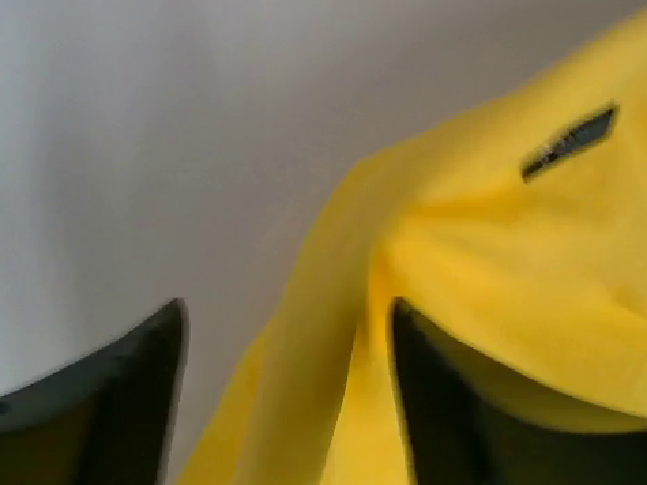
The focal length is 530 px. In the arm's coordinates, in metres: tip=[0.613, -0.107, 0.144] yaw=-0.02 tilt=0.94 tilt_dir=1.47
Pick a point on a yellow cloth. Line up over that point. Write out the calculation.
Yellow cloth: at (579, 273)
Spot straight below the gripper: (261, 289)
Gap right in the picture ≈ 0.167 m
Gap up in the picture ≈ 0.007 m
Picture right, in the arm's axes = (cos(yaw), sin(yaw)) = (cos(-0.02), sin(-0.02)) = (1.000, -0.020)
Picture up, in the arm's axes = (-sin(yaw), cos(yaw)) = (0.020, 1.000)
Move = gap right × picture right + gap up × picture up = 0.167 × (1.000, -0.020) + 0.007 × (0.020, 1.000) = (0.167, 0.004) m
Target = tip + move = (0.613, -0.107) + (0.167, 0.004) = (0.780, -0.103) m
Distance to move = √(0.167² + 0.004²) = 0.167 m
Lined up to begin with (within 0.02 m)? 0.167 ≥ 0.02, so no
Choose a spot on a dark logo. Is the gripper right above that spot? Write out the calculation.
Dark logo: at (591, 130)
Spot straight below the gripper: (261, 289)
Gap right in the picture ≈ 0.168 m
Gap up in the picture ≈ 0.081 m
Picture right, in the arm's axes = (cos(yaw), sin(yaw)) = (cos(-0.02), sin(-0.02)) = (1.000, -0.020)
Picture up, in the arm's axes = (-sin(yaw), cos(yaw)) = (0.020, 1.000)
Move = gap right × picture right + gap up × picture up = 0.168 × (1.000, -0.020) + 0.081 × (0.020, 1.000) = (0.170, 0.078) m
Target = tip + move = (0.613, -0.107) + (0.170, 0.078) = (0.783, -0.029) m
Distance to move = √(0.170² + 0.078²) = 0.187 m
Lined up (within 0.02 m)? 0.187 ≥ 0.02, so no
